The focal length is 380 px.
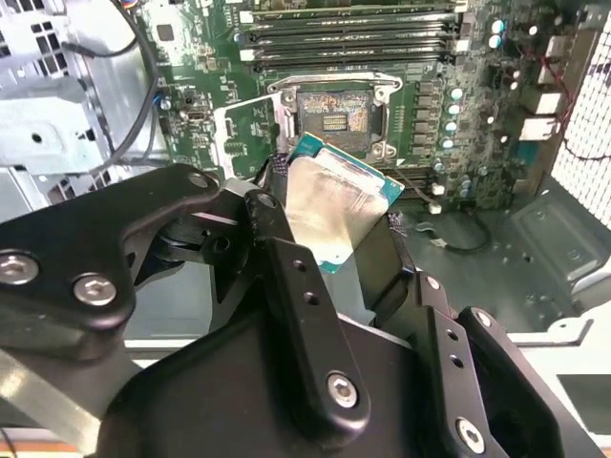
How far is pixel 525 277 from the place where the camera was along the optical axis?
27.2cm

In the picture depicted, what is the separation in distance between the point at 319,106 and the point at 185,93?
10.5 centimetres

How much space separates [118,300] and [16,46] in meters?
0.270

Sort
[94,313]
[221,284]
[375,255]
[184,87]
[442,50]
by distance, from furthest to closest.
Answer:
[184,87] → [442,50] → [375,255] → [221,284] → [94,313]

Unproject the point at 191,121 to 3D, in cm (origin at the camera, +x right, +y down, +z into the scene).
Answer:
(-9.1, -8.6, 30.8)

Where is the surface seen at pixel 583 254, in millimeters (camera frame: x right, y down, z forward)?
(175, 17, 234)

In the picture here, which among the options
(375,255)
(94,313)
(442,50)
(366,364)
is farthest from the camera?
(442,50)

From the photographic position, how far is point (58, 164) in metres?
0.242

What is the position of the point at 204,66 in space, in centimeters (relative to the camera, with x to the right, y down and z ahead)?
(-7.4, -12.1, 28.3)

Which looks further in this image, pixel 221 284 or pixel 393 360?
pixel 221 284

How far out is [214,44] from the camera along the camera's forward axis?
0.898ft

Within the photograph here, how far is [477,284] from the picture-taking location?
0.920ft

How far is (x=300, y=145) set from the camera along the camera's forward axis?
0.445 feet

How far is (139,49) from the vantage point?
0.288m

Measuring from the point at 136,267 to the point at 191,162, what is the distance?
257 mm

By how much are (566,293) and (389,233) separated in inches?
6.51

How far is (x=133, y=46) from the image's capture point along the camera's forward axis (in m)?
0.278

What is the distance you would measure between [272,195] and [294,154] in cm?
2.5

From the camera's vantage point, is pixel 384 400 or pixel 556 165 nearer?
pixel 384 400

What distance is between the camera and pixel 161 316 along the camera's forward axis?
0.260m

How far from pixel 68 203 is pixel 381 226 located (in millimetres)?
107

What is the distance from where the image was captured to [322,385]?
6.1cm

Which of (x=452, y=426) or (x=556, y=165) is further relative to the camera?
(x=556, y=165)
